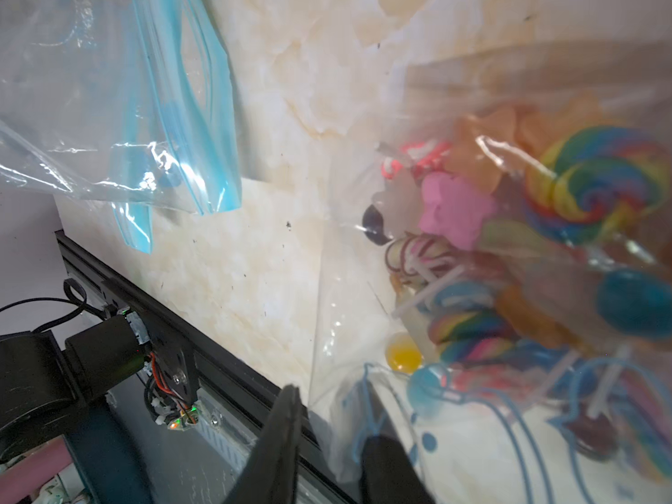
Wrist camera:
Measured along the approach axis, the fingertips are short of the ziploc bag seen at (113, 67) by 13 cm.
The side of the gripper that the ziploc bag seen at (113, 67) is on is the left.
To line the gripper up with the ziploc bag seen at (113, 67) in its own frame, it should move 13 cm to the left and 9 cm up.
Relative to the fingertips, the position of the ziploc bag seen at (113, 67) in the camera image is higher.
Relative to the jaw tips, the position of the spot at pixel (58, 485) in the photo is lower.
